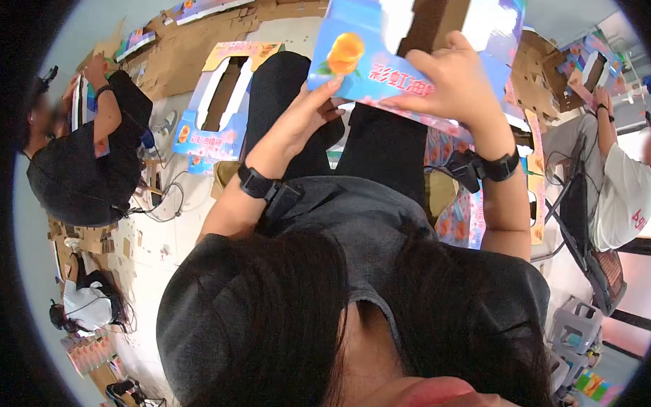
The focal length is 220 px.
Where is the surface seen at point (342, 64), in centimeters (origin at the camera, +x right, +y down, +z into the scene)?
(1.6, -15.8, 21.2)

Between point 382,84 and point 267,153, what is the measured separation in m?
0.17

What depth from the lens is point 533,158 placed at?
484mm

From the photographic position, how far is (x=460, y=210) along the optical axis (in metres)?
0.55

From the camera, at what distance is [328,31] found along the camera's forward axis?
0.19 metres

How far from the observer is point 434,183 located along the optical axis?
0.45m

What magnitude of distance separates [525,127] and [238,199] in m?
0.88

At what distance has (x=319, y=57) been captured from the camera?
0.21 meters

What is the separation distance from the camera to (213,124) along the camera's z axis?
52.9 cm

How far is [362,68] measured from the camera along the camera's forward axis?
8.47 inches

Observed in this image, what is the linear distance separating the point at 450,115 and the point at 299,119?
0.18 metres

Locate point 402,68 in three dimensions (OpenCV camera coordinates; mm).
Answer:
(84, -154, 204)

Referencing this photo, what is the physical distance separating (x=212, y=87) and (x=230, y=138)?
0.654ft

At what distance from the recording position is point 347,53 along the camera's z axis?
20.4cm

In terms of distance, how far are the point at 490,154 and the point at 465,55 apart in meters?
0.12

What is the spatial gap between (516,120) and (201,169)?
1061 millimetres

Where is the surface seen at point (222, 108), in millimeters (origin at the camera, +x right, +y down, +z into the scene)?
(-297, -264, 528)

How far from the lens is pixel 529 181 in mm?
479
